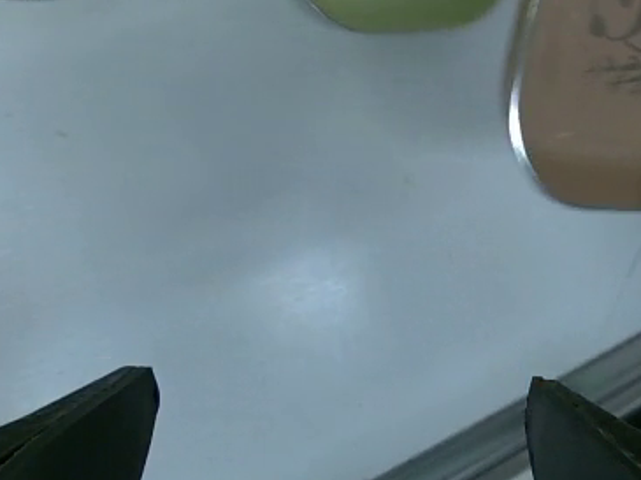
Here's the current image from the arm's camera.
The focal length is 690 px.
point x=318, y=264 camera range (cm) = 41.8
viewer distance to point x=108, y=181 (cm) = 35.8
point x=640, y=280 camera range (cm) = 54.5
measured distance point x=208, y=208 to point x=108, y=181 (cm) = 5.3
